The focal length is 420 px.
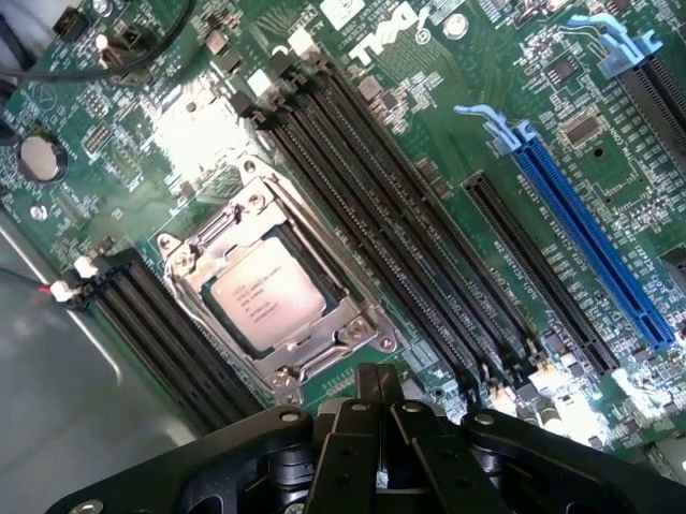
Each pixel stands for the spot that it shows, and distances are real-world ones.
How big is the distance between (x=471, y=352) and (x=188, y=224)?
0.446 ft

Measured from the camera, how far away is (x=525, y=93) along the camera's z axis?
5.90 inches

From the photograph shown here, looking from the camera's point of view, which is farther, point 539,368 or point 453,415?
point 453,415

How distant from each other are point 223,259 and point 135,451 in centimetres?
10.4

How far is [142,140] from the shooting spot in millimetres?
186

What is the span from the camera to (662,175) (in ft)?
0.48

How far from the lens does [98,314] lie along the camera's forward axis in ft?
0.70

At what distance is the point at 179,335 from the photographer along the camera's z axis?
8.09 inches

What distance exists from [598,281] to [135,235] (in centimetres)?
20.2

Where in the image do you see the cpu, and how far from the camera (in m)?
[266, 296], 0.184 m

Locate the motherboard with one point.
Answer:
(451, 138)

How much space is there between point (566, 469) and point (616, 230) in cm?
10.5

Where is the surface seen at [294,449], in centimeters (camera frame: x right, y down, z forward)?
(-1.2, 4.6, 10.1)

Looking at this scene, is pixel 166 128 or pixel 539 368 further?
pixel 166 128

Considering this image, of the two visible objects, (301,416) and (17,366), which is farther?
(17,366)

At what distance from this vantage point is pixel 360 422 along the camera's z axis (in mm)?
101

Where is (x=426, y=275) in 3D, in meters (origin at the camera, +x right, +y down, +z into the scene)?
(0.034, 0.007, 0.171)

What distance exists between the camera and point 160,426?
216 millimetres

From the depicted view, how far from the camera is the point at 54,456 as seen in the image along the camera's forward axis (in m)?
0.17
